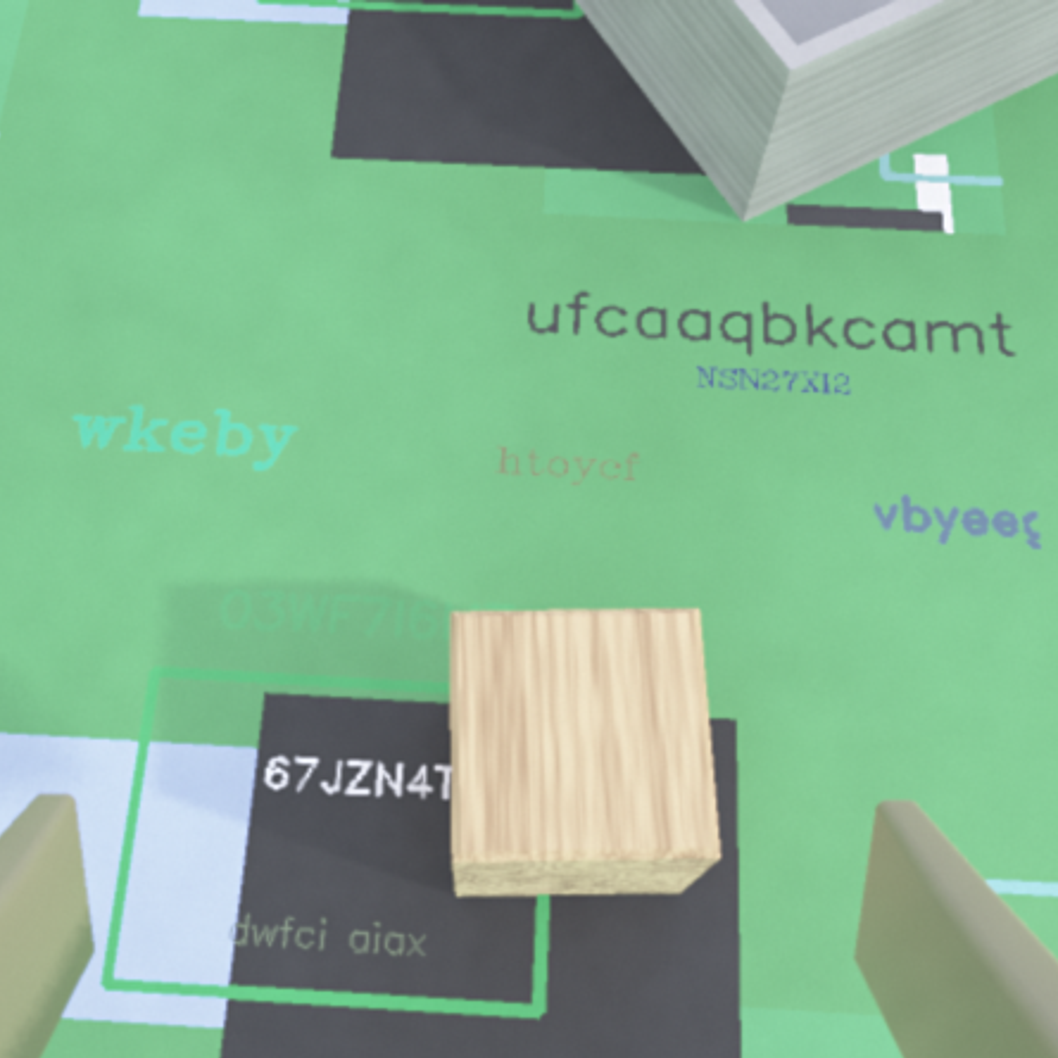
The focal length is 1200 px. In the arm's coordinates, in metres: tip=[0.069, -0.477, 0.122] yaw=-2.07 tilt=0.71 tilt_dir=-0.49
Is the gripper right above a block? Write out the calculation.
Block: at (581, 752)
Where the gripper would land, going straight down: (475, 953)
Error right in the image ≈ 0.017 m
Error up in the image ≈ 0.027 m
Image right, in the arm's axes = (cos(yaw), sin(yaw)) = (cos(-2.07), sin(-2.07)) = (-0.479, -0.878)
Image up, in the arm's axes = (-sin(yaw), cos(yaw)) = (0.878, -0.479)
Move = error right × image right + error up × image up = 0.017 × (-0.479, -0.878) + 0.027 × (0.878, -0.479) = (0.016, -0.028) m
Target = tip + move = (0.069, -0.477) + (0.016, -0.028) = (0.085, -0.505) m
Distance to move = √(0.016² + (-0.028)²) = 0.032 m
Lined up (within 0.02 m)? 0.032 ≥ 0.02, so no
